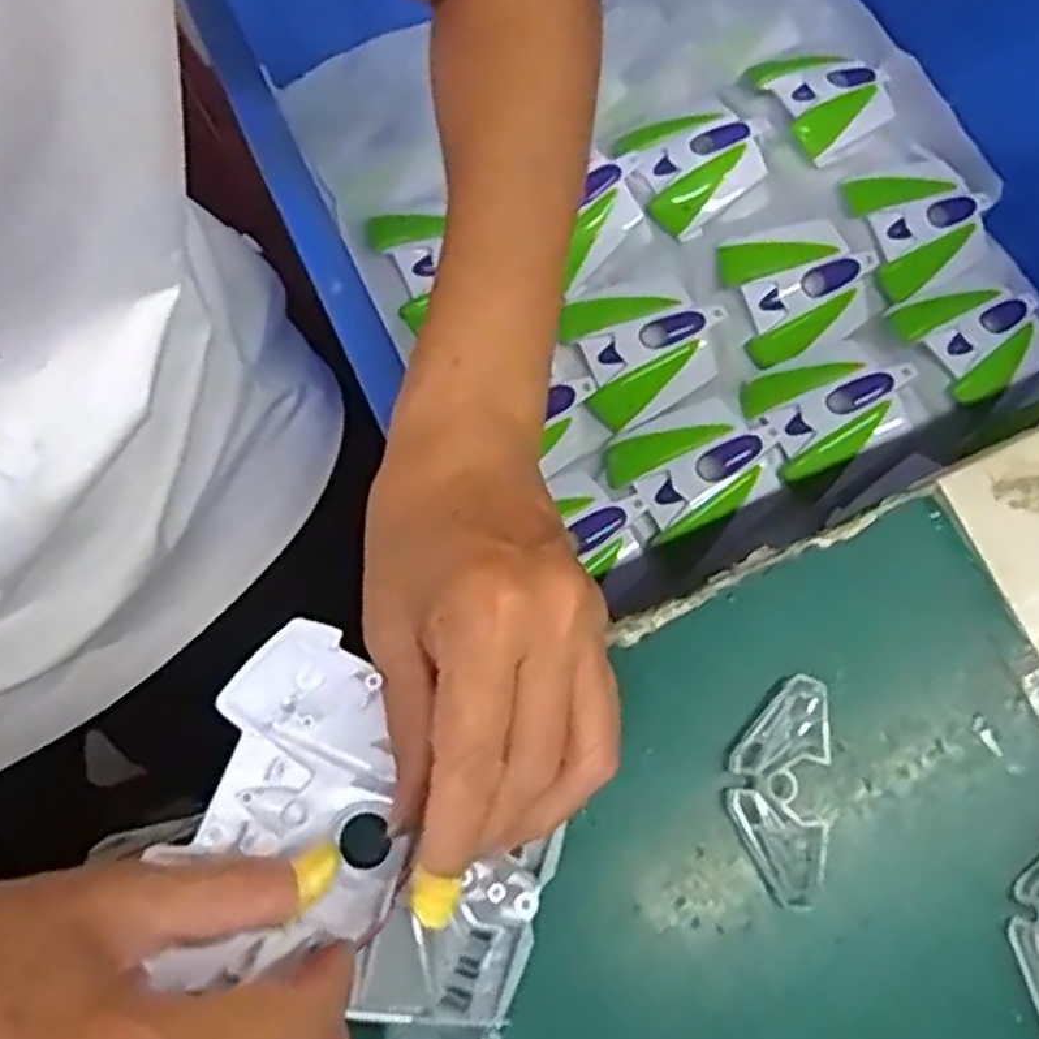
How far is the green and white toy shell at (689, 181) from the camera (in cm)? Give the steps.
Opposite edges: (642, 207), (757, 137)
Actual size ≈ 9.6 cm
Size in the image = √((757 − 642)² + (207 − 137)²) = 135 px
Focal length ≈ 980 px
Depth = focal length × actual size / size in the image = 980 × 9.6 / 135 = 69.7 cm
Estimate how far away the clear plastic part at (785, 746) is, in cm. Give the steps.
Opposite edges: (812, 676), (733, 787)
Actual size ≈ 4.4 cm
Size in the image = √((812 − 733)² + (787 − 676)²) = 136 px
Depth = focal length × actual size / size in the image = 980 × 4.4 / 136 = 31.7 cm
